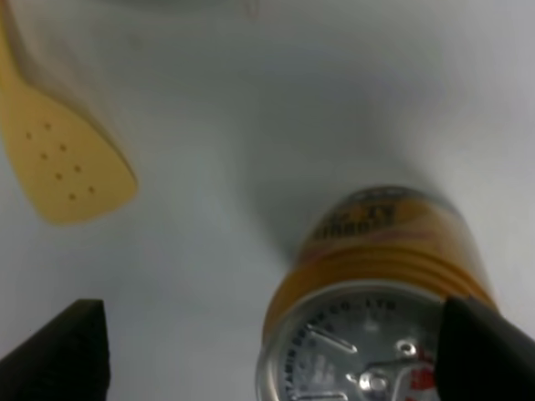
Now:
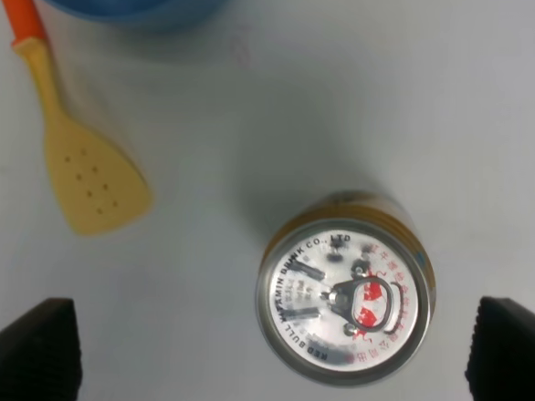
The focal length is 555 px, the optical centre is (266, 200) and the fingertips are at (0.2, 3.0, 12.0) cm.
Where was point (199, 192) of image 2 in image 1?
[195, 179]
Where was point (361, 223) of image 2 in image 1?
[410, 289]
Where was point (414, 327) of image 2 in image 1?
out of view
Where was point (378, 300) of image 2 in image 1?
[430, 391]
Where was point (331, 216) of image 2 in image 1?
[369, 275]
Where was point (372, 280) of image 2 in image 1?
[424, 365]
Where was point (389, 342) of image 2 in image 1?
out of view
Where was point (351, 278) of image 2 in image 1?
[394, 356]
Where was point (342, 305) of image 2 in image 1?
[379, 391]
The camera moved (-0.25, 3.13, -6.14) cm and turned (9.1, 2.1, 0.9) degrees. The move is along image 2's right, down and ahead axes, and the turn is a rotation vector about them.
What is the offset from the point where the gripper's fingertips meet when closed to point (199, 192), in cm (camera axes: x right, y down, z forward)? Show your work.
Match in image 1: (195, 179)
Lens distortion: small
Corrected for the turn = (195, 179) rotated by (-9.1, -2.1, -0.9) degrees = (174, 269)
Shift in y = 269 − 192 = 77 px
Pixels from centre = 269 − 200 = 69 px
Depth = (focal length × move down − pixels from centre × move ahead) / shift = (555 × 3.13 − 69 × (-6.14)) / 77 = (1737.15 − (-423.66)) / 77 = 2160.81 / 77 = 28.1 cm
Right of the camera = (x − centre x) × depth / focal length = (199 − 266) × 28.1 / 555 = -3.4 cm
Down from the camera = (y − centre y) × depth / focal length = (192 − 200) × 28.1 / 555 = -0.4 cm
From the fingertips = (right, down, depth) − fingertips = (-3.4, -0.4, 28.1) − (0.2, 3.0, 12.0) = (-3.6, -3.4, 16.1) cm
Between the fingers? no
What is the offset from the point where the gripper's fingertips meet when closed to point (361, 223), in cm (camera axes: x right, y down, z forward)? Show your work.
Match in image 1: (410, 289)
Lens distortion: small
Corrected for the turn = (410, 289) rotated by (-9.1, -2.1, -0.9) degrees = (396, 379)
Shift in y = 379 − 223 = 156 px
Pixels from centre = 379 − 200 = 179 px
Depth = (focal length × move down − pixels from centre × move ahead) / shift = (555 × 3.13 − 179 × (-6.14)) / 156 = (1737.15 − (-1099.06)) / 156 = 2836.21 / 156 = 18.2 cm
Right of the camera = (x − centre x) × depth / focal length = (361 − 266) × 18.2 / 555 = 3.1 cm
Down from the camera = (y − centre y) × depth / focal length = (223 − 200) × 18.2 / 555 = 0.8 cm
From the fingertips = (right, down, depth) − fingertips = (3.1, 0.8, 18.2) − (0.2, 3.0, 12.0) = (2.9, -2.2, 6.2) cm
Between the fingers? no
